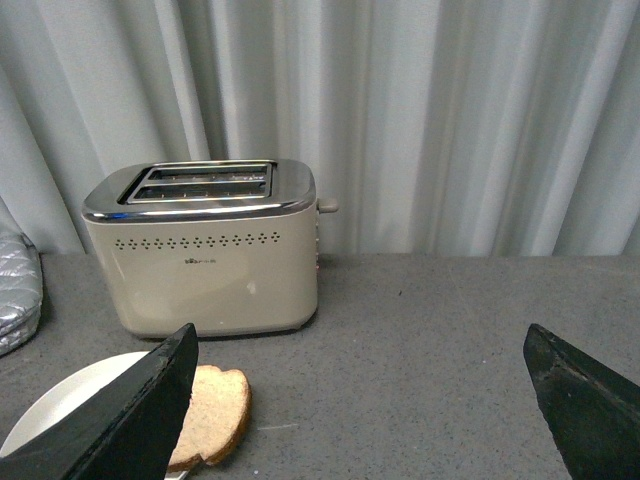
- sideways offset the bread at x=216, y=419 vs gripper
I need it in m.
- Maybe 0.103 m left.
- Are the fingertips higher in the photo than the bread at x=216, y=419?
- Yes.
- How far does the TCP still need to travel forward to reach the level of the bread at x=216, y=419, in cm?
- Close to 15.4 cm.
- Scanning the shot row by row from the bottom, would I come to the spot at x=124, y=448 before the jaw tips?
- Yes.
